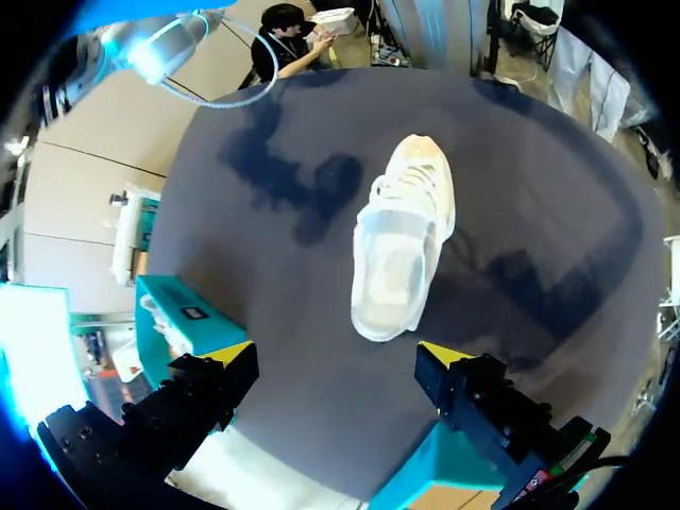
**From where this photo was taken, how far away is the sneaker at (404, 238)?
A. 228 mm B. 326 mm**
A. 228 mm

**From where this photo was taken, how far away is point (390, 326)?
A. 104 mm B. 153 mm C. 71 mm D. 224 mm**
D. 224 mm

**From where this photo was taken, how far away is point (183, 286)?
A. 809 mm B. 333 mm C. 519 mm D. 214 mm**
C. 519 mm

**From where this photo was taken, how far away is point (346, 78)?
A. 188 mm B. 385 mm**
B. 385 mm

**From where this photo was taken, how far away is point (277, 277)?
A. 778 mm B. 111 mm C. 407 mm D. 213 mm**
C. 407 mm

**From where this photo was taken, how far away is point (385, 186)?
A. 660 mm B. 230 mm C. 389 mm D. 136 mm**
B. 230 mm

